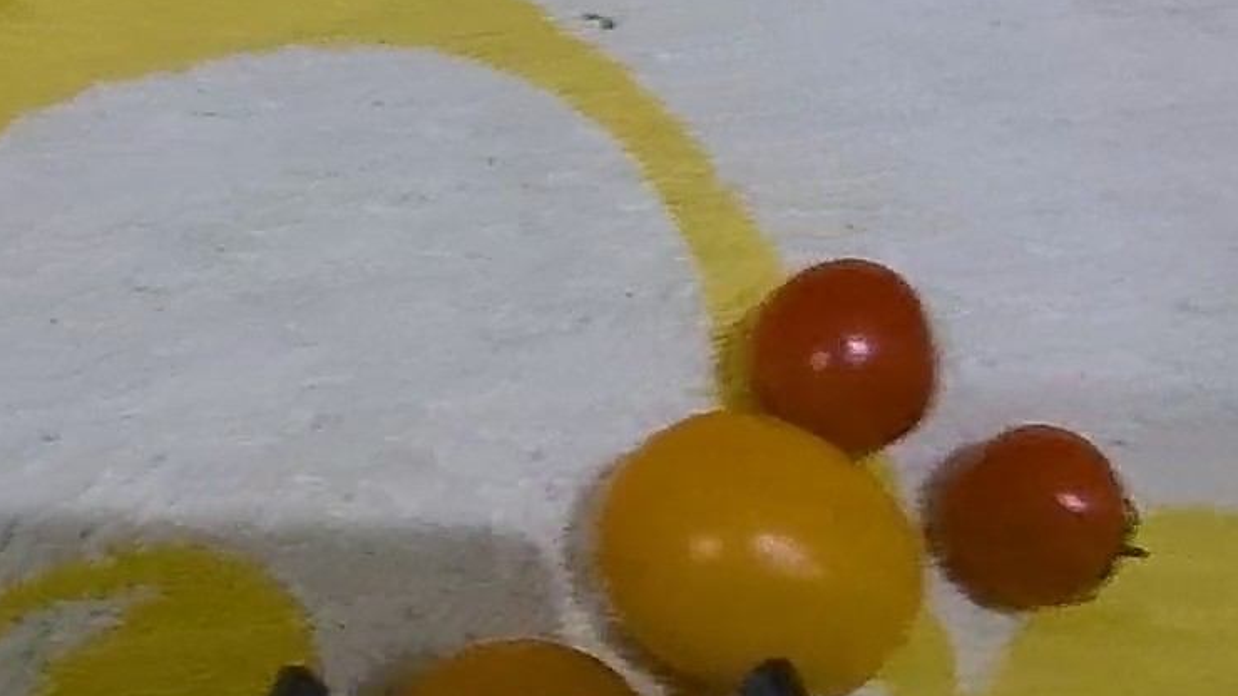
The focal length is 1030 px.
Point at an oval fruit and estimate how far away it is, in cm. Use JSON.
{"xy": [745, 539], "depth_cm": 11.6}
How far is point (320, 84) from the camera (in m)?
0.16
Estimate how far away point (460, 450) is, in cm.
14.5
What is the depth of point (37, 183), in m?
0.15
